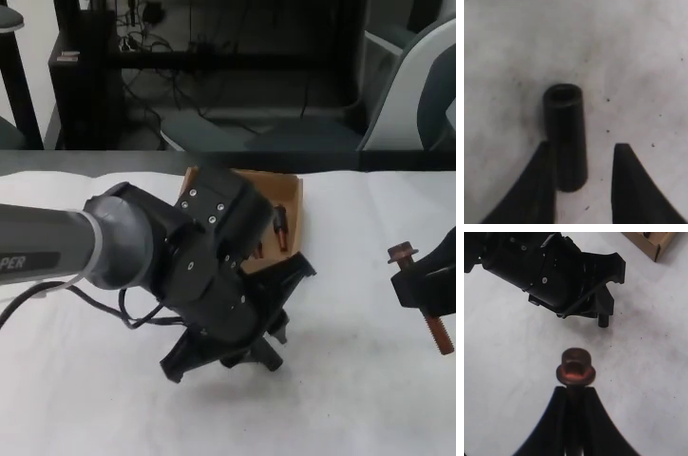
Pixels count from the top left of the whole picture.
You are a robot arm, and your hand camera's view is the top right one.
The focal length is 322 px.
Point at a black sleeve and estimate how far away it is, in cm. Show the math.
Location: (566, 134)
Edge pixels: (561, 83), (569, 192)
Apparent span = √((569 − 561)² + (192 − 83)²) = 109 px
Physical span ≈ 5.2 cm
Depth = focal length × physical span ÷ apparent span = 322 × 5.2 ÷ 109 = 15.4 cm
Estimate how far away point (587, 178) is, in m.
0.161
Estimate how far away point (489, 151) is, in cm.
13.6
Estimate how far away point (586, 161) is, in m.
0.158
